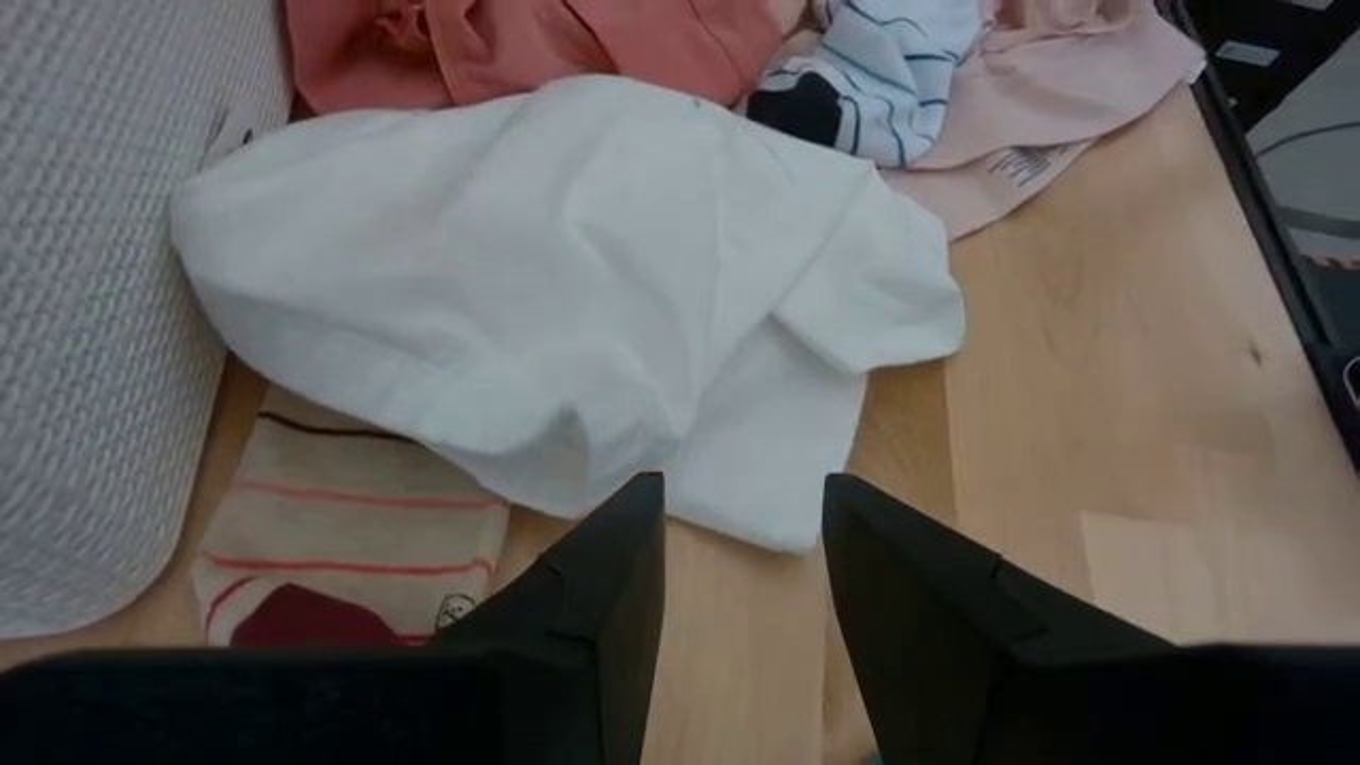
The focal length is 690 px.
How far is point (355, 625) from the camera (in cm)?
16.4
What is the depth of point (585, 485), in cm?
16.8
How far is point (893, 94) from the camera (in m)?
0.295
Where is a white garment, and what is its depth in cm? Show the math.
Position in the image: (587, 283)
Endpoints: (230, 158), (860, 396)
Size in pixels = √((860 - 230)² + (396 - 158)²) = 673 px
True size ≈ 19.4 cm
Depth = focal length × true size / size in pixels = 690 × 19.4 / 673 = 19.9 cm
